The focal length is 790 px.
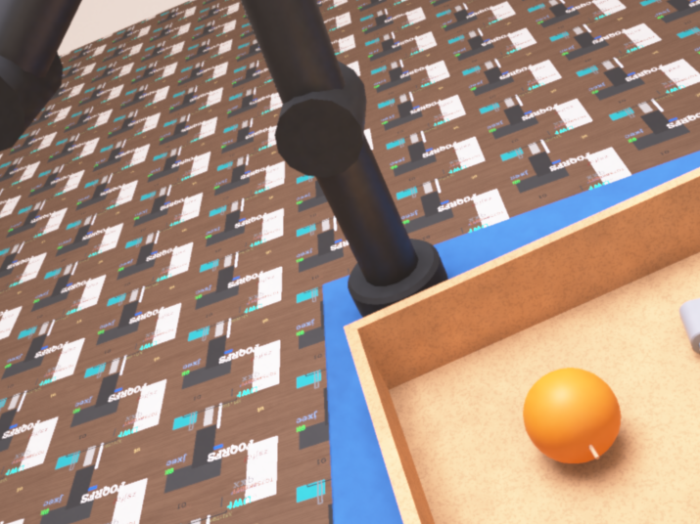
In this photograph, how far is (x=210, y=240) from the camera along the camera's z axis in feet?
7.614

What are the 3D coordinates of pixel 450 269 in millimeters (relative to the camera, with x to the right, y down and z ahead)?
(96, 7, 755)

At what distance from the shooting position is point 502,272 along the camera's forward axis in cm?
61.6

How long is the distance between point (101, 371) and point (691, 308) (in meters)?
1.697

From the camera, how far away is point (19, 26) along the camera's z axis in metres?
0.519

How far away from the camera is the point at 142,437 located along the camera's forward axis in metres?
1.742

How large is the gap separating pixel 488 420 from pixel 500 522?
8.7cm

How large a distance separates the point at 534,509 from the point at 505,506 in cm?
1.9

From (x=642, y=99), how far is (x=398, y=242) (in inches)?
61.40

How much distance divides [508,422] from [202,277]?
1675 mm

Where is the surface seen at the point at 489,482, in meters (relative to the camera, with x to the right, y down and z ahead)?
(0.096, 0.153, 0.551)

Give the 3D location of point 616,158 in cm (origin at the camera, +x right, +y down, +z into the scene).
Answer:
(63.1, -24.5, 187.0)

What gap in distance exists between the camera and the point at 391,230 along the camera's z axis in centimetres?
68.5

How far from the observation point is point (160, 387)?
1.858 meters

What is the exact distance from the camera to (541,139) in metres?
2.060

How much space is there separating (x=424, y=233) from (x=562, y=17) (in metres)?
1.108

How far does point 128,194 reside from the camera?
2.809 m

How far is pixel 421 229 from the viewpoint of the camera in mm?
1952
